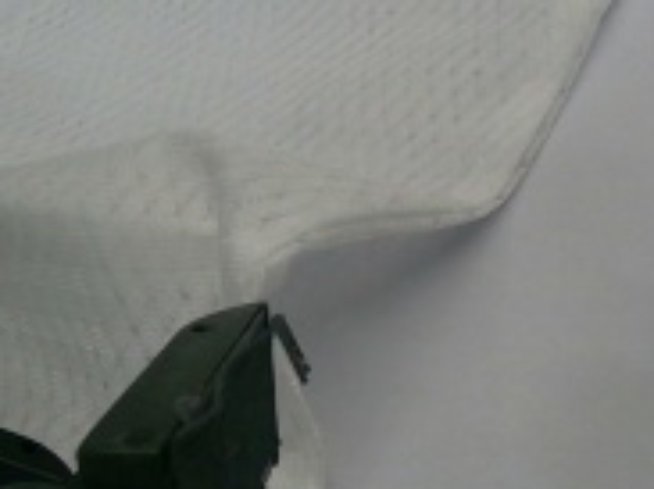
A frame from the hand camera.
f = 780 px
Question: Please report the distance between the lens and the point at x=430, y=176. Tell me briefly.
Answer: Approximately 20.0 cm.

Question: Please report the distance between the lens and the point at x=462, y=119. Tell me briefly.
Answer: Approximately 20.6 cm.

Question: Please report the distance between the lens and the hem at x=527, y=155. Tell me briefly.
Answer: Approximately 19.4 cm.

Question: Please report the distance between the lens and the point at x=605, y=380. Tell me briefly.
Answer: Approximately 15.6 cm.

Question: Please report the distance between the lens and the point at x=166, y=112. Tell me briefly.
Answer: Approximately 24.3 cm.

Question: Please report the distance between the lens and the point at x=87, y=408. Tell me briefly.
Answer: Approximately 18.6 cm.

